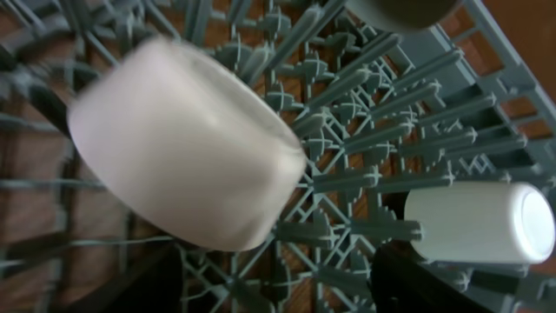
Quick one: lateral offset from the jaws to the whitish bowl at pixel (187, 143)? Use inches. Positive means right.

-1.4

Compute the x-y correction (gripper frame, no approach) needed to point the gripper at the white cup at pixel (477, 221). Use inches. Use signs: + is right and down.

[5.9, 2.4]

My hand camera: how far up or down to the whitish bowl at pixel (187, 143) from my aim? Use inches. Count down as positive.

-1.1

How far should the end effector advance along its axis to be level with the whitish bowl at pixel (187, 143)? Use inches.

1.4

